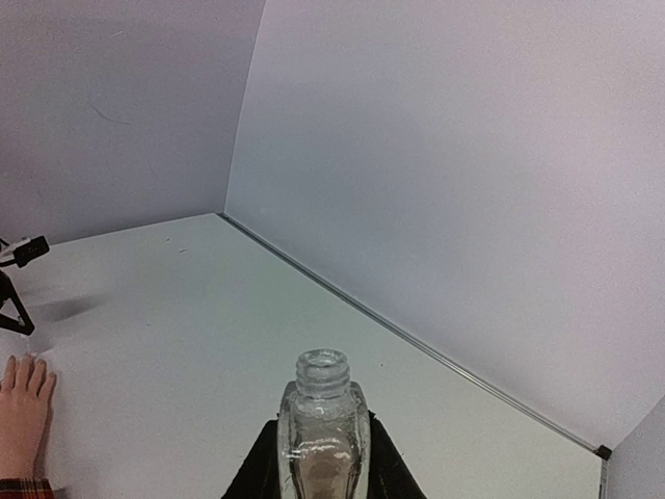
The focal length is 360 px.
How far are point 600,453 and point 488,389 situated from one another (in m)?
0.28

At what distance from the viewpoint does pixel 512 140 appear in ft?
1.72

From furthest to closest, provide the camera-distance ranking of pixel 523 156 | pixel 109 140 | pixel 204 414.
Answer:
pixel 109 140, pixel 523 156, pixel 204 414

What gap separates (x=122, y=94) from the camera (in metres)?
0.65

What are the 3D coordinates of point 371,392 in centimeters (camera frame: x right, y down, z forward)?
(7.3, 22.2, 52.9)

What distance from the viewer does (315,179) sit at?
2.629ft

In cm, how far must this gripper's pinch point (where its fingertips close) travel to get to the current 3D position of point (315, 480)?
2.6

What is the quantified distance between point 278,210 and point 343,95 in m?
0.33

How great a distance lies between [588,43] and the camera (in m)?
0.40

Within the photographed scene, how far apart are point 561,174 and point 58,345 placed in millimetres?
830

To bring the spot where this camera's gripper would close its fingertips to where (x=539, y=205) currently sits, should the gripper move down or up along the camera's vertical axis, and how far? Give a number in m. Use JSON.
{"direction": "up", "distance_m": 0.125}

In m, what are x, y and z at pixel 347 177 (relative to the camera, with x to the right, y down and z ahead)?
(0.048, -0.155, 0.748)

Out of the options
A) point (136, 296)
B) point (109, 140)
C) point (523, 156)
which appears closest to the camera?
point (523, 156)

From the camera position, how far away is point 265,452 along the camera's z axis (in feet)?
0.24

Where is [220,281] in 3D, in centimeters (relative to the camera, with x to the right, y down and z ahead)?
(-21.0, 6.2, 70.0)

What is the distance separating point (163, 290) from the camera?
0.62 m

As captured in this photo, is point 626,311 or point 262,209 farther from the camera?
point 262,209

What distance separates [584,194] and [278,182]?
2.207 feet

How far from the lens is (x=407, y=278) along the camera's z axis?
701mm

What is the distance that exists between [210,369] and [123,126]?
1.871ft

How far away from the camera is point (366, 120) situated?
0.69m

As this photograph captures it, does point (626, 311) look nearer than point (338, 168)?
Yes

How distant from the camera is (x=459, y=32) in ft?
1.75

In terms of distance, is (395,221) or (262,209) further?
(262,209)

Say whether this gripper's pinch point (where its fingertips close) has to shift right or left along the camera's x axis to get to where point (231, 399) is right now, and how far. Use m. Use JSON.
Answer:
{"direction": "left", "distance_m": 0.131}

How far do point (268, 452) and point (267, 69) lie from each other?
3.025 ft

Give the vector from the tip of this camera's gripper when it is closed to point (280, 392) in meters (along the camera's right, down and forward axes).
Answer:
(-0.067, 0.154, 0.394)
